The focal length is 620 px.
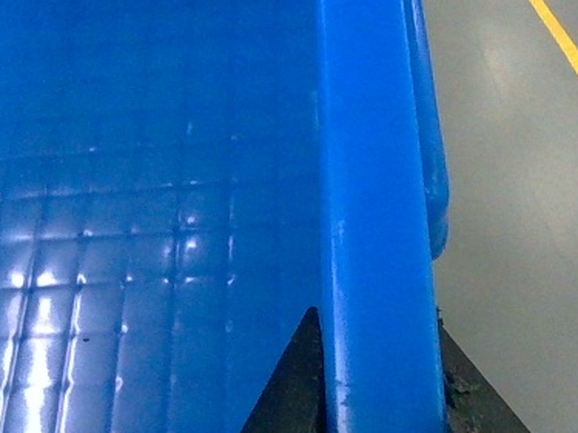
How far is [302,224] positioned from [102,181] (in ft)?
0.312

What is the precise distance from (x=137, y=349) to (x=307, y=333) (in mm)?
177

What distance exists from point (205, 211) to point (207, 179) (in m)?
0.016

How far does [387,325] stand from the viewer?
0.264 ft

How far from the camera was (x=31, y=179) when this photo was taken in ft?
0.953

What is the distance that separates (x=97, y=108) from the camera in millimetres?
300

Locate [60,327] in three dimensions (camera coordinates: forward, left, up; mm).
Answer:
(260, 93, -45)

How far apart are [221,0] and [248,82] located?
51mm

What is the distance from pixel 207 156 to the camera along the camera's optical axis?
0.927 feet

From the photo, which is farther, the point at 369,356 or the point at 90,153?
the point at 90,153

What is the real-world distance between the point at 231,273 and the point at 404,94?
0.563 ft

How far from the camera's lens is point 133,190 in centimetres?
28.1

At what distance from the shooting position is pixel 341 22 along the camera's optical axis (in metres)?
0.104

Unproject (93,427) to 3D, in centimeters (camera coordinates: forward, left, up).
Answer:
(24.1, 7.3, -7.9)

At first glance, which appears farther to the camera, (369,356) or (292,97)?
(292,97)

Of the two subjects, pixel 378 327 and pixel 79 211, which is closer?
pixel 378 327

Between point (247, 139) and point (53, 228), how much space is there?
95 millimetres

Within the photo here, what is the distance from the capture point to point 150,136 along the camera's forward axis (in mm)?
291

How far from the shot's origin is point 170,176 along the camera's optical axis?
28.1 cm

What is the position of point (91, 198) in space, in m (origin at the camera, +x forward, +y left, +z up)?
(0.282, 0.088, 0.009)

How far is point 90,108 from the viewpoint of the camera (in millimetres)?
301
